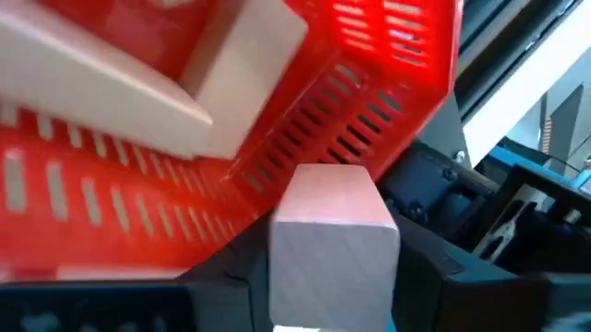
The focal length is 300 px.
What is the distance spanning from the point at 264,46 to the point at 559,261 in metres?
0.12

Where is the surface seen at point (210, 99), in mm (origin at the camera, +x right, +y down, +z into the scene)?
(-36, -27, 118)

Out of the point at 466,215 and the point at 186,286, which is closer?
the point at 186,286

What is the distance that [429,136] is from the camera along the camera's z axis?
0.20m

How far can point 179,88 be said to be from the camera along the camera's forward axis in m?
0.12

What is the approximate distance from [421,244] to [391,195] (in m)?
0.07

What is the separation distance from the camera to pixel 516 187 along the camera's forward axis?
0.12m

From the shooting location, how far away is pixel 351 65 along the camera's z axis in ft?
0.50

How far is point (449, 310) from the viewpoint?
5.7 centimetres

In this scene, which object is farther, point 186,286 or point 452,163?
point 452,163

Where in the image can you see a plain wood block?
[332, 226]

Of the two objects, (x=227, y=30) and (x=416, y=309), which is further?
(x=227, y=30)

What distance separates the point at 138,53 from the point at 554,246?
14.9 cm

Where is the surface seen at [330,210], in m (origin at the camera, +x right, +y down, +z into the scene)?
(0.007, 0.012, 0.079)

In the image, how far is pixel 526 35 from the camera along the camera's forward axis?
0.21 meters

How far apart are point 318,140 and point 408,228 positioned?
0.08m

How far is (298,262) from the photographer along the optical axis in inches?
2.95

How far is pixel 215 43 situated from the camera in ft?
0.36

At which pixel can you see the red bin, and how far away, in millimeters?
(278,102), 153 millimeters
